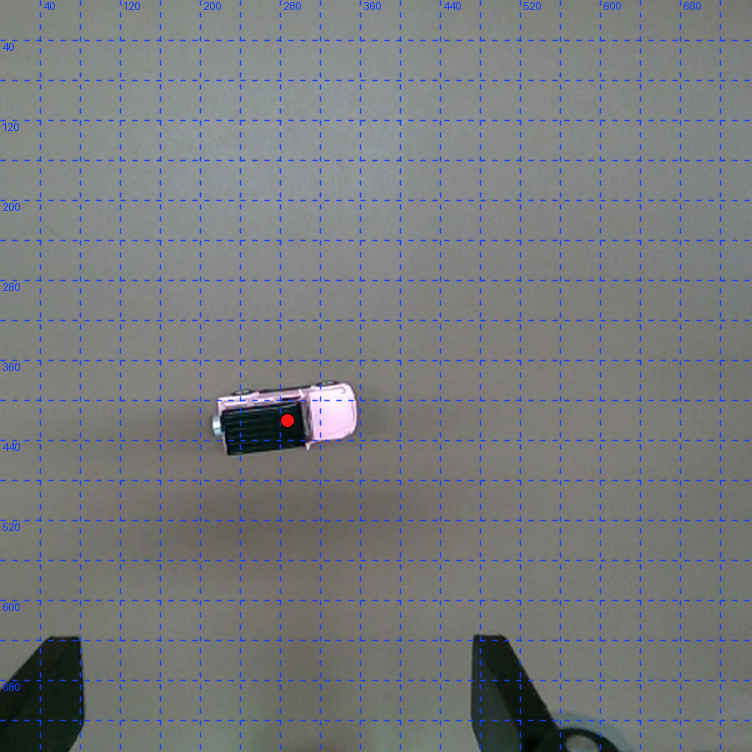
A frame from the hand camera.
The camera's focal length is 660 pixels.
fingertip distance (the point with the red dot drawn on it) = 17 in
